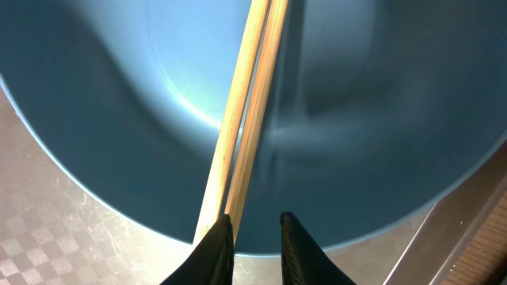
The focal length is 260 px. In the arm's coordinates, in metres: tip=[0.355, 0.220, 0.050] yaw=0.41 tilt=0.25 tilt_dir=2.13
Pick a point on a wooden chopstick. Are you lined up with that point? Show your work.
Wooden chopstick: at (254, 27)
Spot straight below the gripper: (253, 205)
Gap right in the image ≈ 0.001 m
Gap up in the image ≈ 0.077 m
Image right, in the arm's axes = (cos(yaw), sin(yaw)) = (cos(0.41), sin(0.41)) = (0.917, 0.399)
Image up, in the arm's axes = (-sin(yaw), cos(yaw)) = (-0.399, 0.917)
Move = gap right × image right + gap up × image up = 0.001 × (0.917, 0.399) + 0.077 × (-0.399, 0.917) = (-0.030, 0.071) m
Goal = tip + move = (0.355, 0.220) + (-0.030, 0.071) = (0.325, 0.291) m
Length of the move = √((-0.030)² + 0.071²) = 0.077 m
Lined up (within 0.02 m)? 0.077 ≥ 0.02, so no
